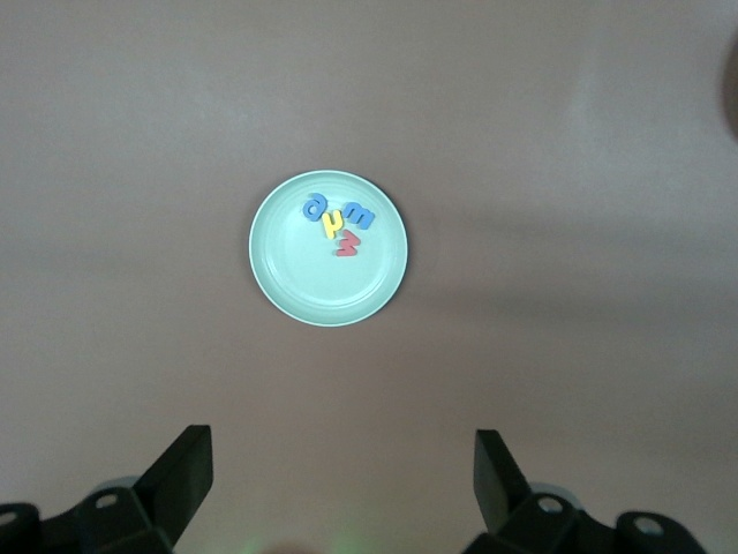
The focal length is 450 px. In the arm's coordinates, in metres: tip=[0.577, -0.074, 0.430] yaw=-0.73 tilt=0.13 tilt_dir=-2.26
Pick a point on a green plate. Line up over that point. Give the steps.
Green plate: pixel (321, 285)
Where the gripper would land: (362, 258)
Gap right in the picture ≈ -0.055 m
Gap up in the picture ≈ -0.036 m
Picture right, in the arm's axes = (cos(yaw), sin(yaw)) = (cos(-0.73), sin(-0.73)) = (0.745, -0.667)
Picture up, in the arm's axes = (-sin(yaw), cos(yaw)) = (0.667, 0.745)
Move = gap right × picture right + gap up × picture up = -0.055 × (0.745, -0.667) + (-0.036) × (0.667, 0.745) = (-0.065, 0.010) m
Goal = tip + move = (0.577, -0.074) + (-0.065, 0.010) = (0.512, -0.064) m
Length of the move = √((-0.065)² + 0.010²) = 0.066 m
Lined up already (within 0.02 m)? 0.066 ≥ 0.02, so no
